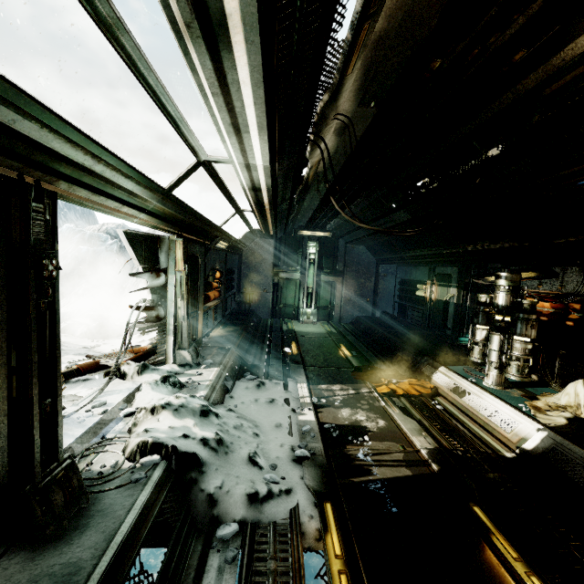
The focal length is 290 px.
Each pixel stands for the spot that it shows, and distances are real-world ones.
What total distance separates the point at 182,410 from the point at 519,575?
155 inches

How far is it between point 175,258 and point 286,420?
3771mm

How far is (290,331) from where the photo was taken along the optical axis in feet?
39.7

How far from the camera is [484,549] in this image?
290 cm

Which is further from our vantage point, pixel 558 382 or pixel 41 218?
pixel 558 382

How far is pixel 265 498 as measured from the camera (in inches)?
126

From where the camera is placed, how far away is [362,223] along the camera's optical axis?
12.5 ft

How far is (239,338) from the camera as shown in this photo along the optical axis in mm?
9039

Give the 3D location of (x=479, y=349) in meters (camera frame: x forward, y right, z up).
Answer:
(6.58, 4.23, -1.29)

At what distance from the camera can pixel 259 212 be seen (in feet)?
24.9

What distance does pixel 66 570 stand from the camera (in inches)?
80.4

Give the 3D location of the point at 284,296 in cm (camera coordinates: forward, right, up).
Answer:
(1498, -40, -21)

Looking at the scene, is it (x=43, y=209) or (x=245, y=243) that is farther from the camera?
(x=245, y=243)

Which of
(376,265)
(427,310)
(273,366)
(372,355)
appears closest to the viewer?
(273,366)

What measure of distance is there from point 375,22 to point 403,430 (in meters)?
5.45

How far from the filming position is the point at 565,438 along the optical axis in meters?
4.26

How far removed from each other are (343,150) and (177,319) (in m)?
4.68

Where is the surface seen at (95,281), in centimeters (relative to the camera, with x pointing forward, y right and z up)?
(1658, -1116, 60)

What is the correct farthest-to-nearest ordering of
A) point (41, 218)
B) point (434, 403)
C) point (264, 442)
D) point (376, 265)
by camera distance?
point (376, 265), point (434, 403), point (264, 442), point (41, 218)

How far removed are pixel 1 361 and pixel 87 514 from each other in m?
1.48

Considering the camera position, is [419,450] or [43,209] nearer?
[43,209]

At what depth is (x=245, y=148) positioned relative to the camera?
3.51 meters

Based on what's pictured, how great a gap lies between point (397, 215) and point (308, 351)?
4.88 metres
